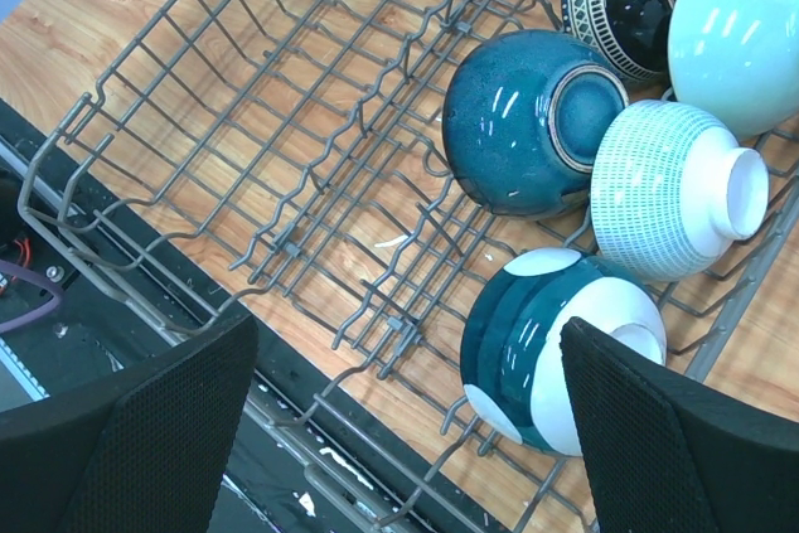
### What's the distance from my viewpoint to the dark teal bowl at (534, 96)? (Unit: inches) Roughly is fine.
12 in

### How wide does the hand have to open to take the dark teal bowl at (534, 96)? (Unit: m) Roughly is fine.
0.10 m

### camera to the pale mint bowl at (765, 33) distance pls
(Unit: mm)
296 mm

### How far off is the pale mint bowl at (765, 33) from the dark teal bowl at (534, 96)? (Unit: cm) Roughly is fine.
13 cm

